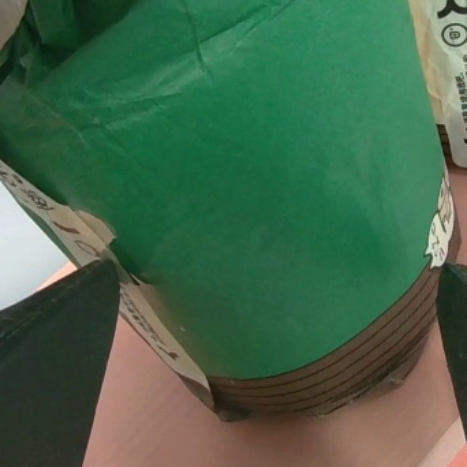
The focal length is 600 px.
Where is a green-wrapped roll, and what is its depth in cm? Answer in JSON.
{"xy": [190, 93], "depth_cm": 10.6}
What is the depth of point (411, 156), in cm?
14.7
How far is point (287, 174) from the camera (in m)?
0.123
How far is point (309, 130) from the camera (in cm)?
12.1
